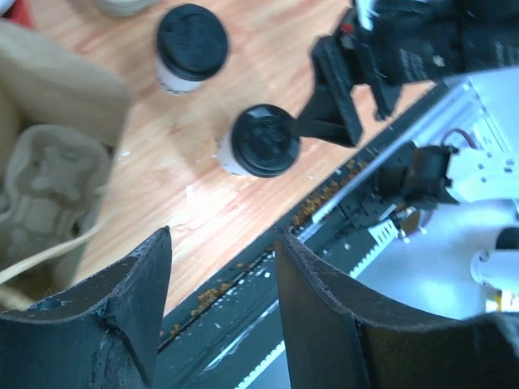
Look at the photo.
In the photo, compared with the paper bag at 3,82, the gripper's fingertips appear lower.
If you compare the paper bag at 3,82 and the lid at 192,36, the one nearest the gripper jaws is the paper bag.
